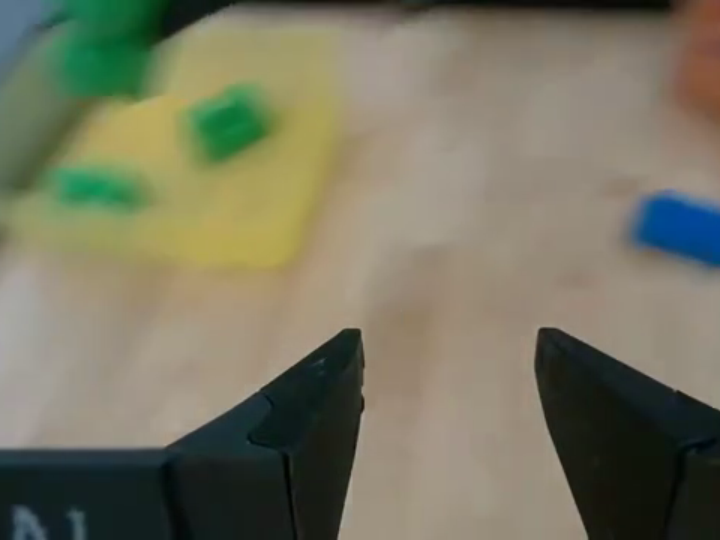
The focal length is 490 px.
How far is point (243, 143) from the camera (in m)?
0.39
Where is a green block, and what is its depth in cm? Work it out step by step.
Pixel: (228, 117)
Opposite edges: (197, 139), (263, 104)
Size in the image = √((263 - 197)² + (139 - 104)²) = 75 px
Actual size ≈ 5.8 cm
Depth = focal length · actual size / size in the image = 490 · 5.8 / 75 = 37.9 cm
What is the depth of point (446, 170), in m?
0.37
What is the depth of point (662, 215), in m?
0.31
